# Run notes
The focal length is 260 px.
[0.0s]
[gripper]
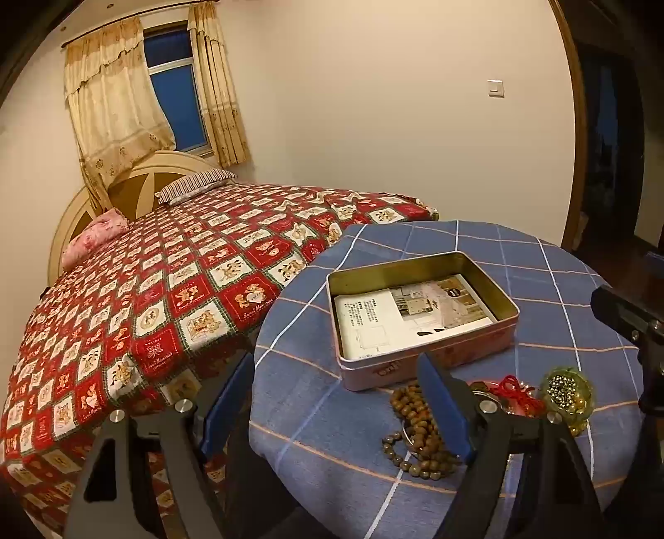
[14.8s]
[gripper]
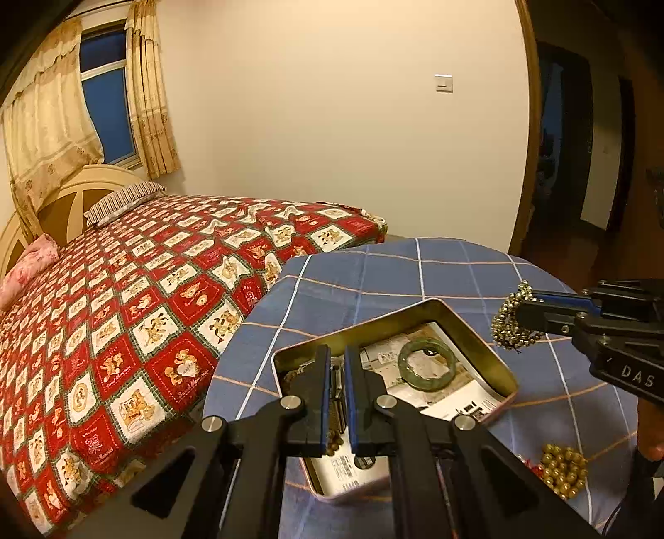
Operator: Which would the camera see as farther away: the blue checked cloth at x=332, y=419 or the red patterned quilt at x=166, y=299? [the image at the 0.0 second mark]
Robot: red patterned quilt
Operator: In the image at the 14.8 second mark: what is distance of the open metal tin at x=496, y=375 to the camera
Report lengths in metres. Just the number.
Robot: 0.209
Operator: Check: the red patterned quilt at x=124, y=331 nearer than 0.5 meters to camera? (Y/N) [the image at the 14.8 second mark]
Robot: Y
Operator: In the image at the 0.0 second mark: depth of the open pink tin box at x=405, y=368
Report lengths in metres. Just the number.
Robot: 0.225
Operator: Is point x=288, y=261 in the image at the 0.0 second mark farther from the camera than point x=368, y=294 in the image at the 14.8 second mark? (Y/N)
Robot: Y
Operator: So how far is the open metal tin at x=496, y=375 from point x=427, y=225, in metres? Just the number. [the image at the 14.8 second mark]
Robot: 1.326
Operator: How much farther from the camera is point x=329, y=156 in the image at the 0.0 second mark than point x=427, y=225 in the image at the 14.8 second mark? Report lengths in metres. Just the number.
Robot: 0.520
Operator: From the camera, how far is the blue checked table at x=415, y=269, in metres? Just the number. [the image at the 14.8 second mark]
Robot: 0.403
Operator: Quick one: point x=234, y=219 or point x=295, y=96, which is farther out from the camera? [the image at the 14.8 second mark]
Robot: point x=295, y=96
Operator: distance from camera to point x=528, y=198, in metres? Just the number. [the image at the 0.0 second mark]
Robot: 1.016
